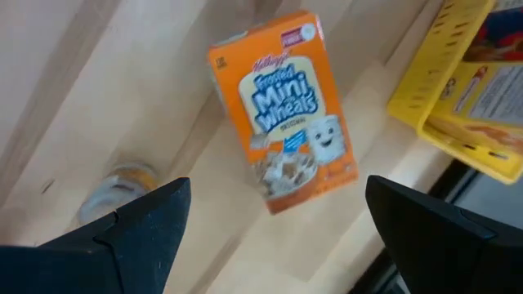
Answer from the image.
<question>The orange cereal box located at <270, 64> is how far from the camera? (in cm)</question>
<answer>Maybe 16.5 cm.</answer>
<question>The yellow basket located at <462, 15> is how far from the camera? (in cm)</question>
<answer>Maybe 19.1 cm.</answer>
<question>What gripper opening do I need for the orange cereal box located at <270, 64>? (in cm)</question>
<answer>Close to 7.1 cm.</answer>
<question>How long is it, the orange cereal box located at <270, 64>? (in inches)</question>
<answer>4.7 in end to end.</answer>
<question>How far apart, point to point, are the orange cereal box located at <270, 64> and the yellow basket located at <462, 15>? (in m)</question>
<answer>I'd say 0.150 m.</answer>
